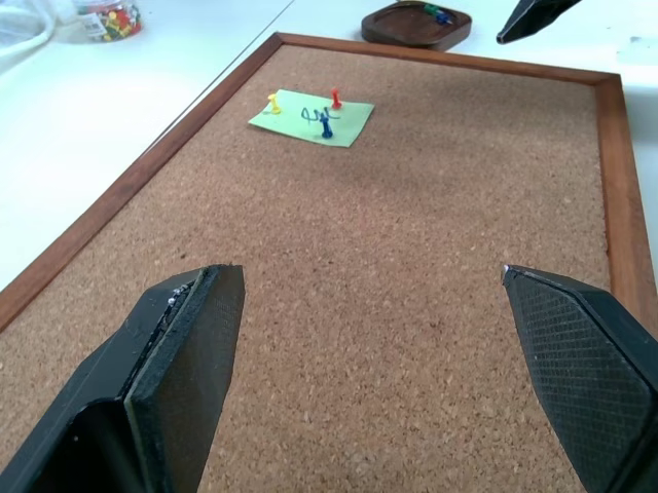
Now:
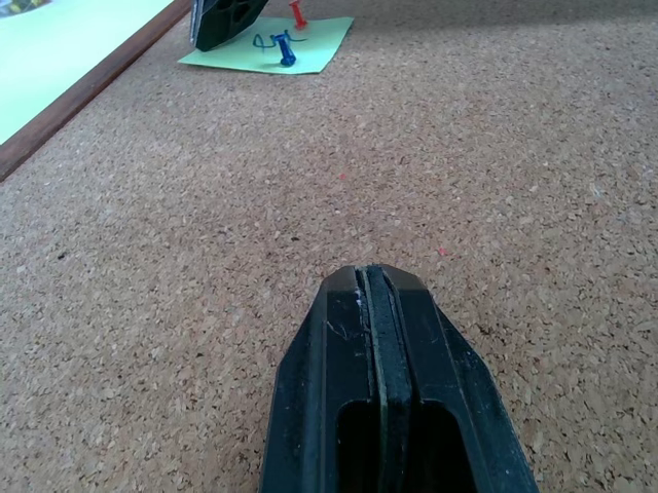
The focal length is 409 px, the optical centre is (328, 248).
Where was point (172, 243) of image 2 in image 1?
[254, 256]
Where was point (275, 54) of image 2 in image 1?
[317, 127]
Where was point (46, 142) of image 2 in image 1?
[157, 173]
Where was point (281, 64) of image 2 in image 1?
[322, 136]
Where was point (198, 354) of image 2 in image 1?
[275, 323]
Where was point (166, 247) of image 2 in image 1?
[250, 258]
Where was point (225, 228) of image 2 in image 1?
[287, 250]
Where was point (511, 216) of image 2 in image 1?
[457, 263]
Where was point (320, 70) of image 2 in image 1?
[348, 145]
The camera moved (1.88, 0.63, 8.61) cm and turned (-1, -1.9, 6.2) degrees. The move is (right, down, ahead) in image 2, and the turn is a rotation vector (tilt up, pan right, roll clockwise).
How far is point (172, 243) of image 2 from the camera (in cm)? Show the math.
Same point in image 1: (254, 256)
Lens distortion: small
Corrected for the turn = (254, 256) rotated by (1, 1.9, -6.2) degrees = (269, 256)
Parallax in x = 269 − 172 = 97 px
Pixels from centre = 269 − 328 = -59 px
Depth = (focal length × move right − pixels from centre × move ahead) ÷ parallax = (409 × 1.88 − (-59) × 8.61) ÷ 97 = (768.92 − (-507.99)) ÷ 97 = 1276.91 ÷ 97 = 13.2 cm
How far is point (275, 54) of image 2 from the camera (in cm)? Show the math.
Same point in image 1: (317, 127)
Lens distortion: small
Corrected for the turn = (317, 127) rotated by (1, 1.9, -6.2) degrees = (317, 120)
Parallax in y = 120 − 54 = 66 px
Pixels from centre = 120 − 248 = -128 px
Depth = (focal length × move down − pixels from centre × move ahead) ÷ parallax = (409 × 0.63 − (-128) × 8.61) ÷ 66 = (257.67 − (-1102.08)) ÷ 66 = 1359.75 ÷ 66 = 20.6 cm
